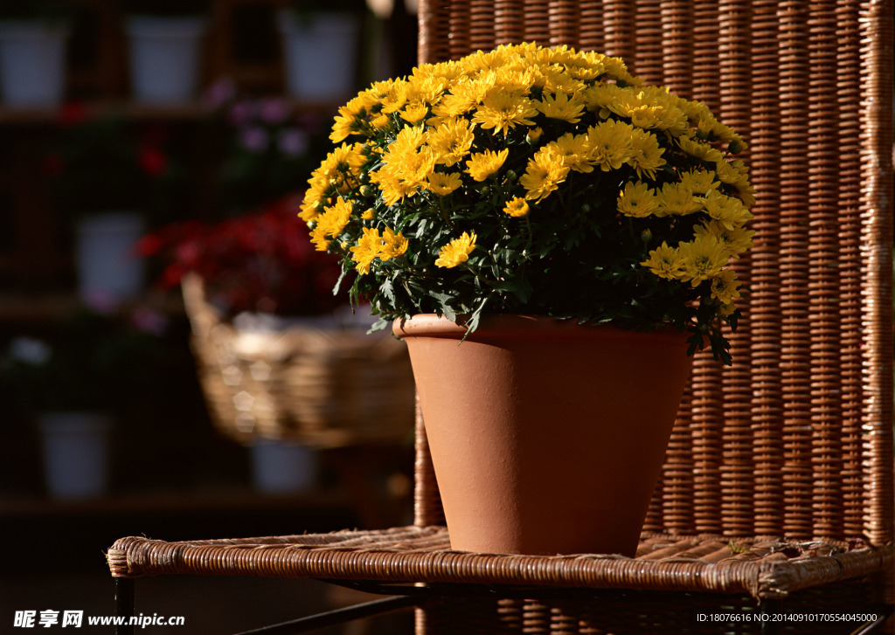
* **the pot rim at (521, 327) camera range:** 99.3 centimeters
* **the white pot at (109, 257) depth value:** 234.8 centimeters
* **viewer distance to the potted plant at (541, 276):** 99.9 centimeters
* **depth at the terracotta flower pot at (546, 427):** 100.1 centimeters
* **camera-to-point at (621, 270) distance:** 97.9 centimeters
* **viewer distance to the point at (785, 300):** 120.1 centimeters
